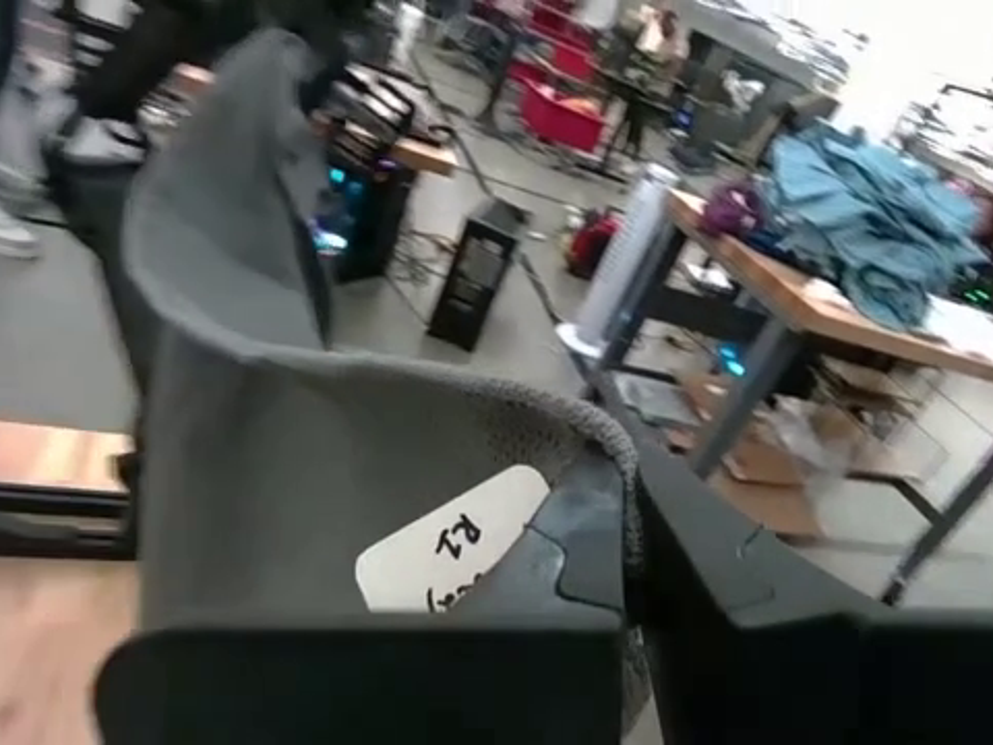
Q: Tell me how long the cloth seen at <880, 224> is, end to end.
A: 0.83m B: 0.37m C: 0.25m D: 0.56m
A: D
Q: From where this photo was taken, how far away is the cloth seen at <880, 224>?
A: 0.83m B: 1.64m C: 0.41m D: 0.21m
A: B
